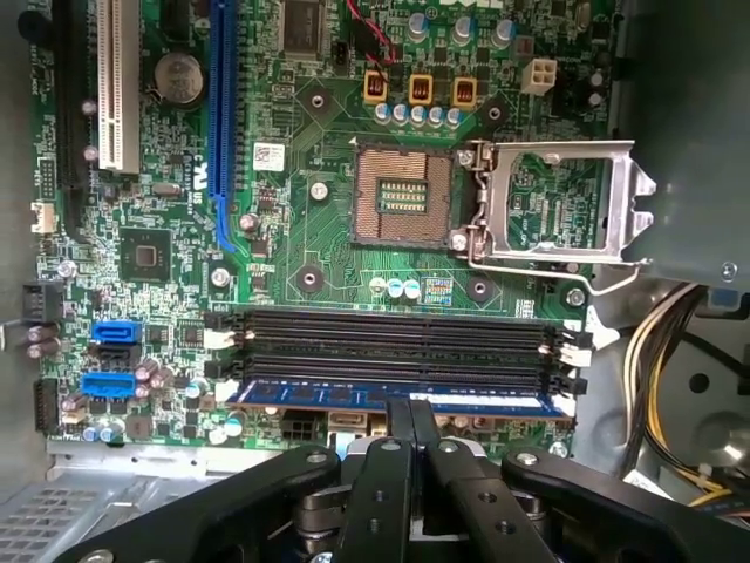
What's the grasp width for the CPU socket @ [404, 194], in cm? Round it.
4 centimetres
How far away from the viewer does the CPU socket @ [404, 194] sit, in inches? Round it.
8 inches
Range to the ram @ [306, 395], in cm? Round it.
19 centimetres
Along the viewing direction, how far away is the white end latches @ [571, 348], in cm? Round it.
20 centimetres
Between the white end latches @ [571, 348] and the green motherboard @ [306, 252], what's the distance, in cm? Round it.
12 centimetres
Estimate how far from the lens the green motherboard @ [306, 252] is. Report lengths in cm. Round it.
20 centimetres
